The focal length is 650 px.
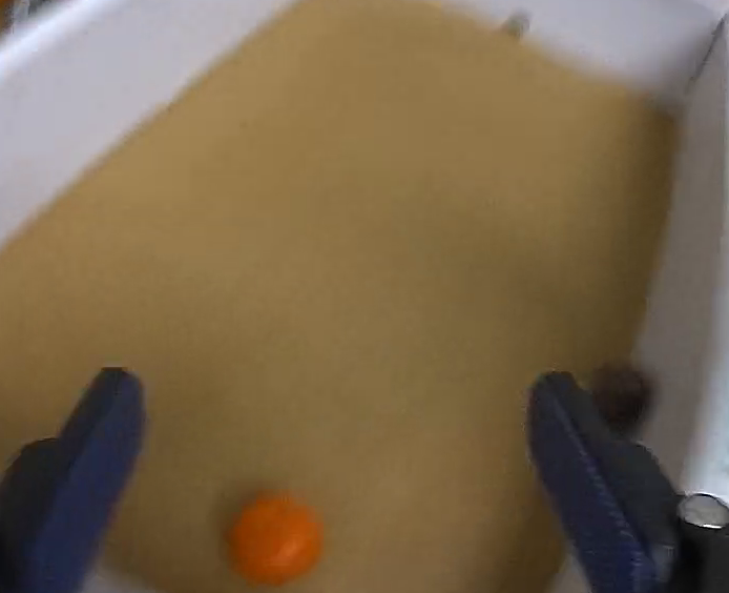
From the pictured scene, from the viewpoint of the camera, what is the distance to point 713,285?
0.236 m

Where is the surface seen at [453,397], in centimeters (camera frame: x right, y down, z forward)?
(3.9, 4.5, 28.5)

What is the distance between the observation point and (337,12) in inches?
16.77

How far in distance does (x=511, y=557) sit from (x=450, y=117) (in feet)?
0.842

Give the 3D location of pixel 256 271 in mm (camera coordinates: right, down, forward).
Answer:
(-50, -11, 302)

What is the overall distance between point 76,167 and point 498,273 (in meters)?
0.223

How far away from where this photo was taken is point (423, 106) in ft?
1.265

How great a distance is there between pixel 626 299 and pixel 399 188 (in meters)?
0.138

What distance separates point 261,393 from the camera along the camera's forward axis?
0.270 meters

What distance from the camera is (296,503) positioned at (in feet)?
0.813

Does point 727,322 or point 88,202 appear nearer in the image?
point 727,322

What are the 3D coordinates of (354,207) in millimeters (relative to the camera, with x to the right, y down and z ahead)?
(-5, -46, 333)

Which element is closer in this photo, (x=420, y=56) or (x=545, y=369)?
(x=545, y=369)

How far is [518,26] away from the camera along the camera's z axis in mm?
452

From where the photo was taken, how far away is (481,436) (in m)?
0.277

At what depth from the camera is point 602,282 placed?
1.098ft

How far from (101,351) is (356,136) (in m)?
0.187

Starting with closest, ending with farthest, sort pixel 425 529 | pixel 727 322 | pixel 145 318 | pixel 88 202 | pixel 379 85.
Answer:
1. pixel 727 322
2. pixel 425 529
3. pixel 145 318
4. pixel 88 202
5. pixel 379 85

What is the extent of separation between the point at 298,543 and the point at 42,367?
13.2 cm

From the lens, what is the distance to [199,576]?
8.85 inches

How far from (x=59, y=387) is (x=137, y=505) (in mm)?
61

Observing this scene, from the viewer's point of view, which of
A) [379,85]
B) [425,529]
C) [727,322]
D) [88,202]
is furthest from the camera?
[379,85]

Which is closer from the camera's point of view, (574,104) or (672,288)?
(672,288)
